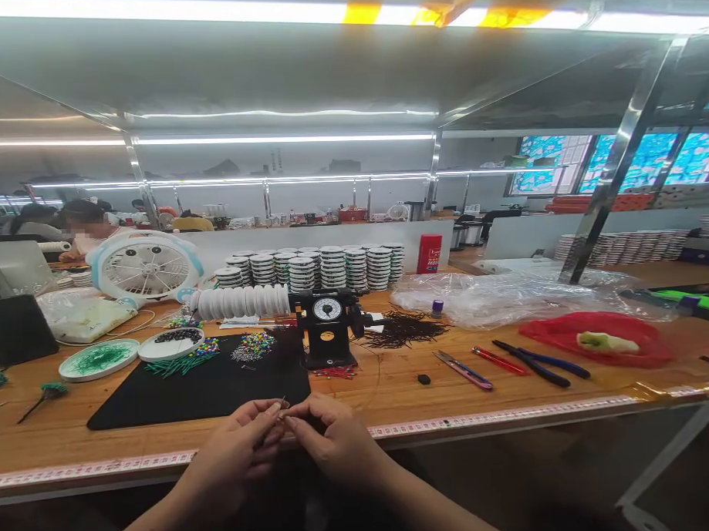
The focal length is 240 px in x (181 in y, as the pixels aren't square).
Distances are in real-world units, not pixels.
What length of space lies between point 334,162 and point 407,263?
253.5cm

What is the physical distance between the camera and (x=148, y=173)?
8.949ft

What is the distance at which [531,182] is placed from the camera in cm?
532.4

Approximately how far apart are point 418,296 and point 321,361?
35.7cm

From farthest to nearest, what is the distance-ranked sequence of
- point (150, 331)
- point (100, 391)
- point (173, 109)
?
point (173, 109) > point (150, 331) > point (100, 391)

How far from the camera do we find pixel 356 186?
3.559 meters

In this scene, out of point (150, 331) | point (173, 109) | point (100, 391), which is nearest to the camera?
point (100, 391)

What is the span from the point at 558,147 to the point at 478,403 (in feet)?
17.463

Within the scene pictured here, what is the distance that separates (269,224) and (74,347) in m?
2.640

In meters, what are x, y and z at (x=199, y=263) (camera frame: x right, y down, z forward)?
(-0.473, -0.006, 0.669)

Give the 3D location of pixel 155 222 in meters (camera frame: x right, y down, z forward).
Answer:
(-0.853, -0.246, 0.897)

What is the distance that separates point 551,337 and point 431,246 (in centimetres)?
44.0

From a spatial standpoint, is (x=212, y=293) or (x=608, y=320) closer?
(x=212, y=293)

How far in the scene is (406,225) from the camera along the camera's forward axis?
3.135 feet

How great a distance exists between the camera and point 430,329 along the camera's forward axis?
0.586m

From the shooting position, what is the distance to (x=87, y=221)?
3.517ft

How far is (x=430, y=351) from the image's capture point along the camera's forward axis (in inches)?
19.64

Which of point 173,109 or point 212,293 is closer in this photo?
point 212,293

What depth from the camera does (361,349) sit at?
490 millimetres

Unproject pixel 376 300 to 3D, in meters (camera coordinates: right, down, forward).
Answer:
(0.059, 0.133, 0.733)

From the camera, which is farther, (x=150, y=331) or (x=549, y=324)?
(x=549, y=324)

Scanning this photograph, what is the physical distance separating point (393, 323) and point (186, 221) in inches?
91.03

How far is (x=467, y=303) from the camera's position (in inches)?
23.88
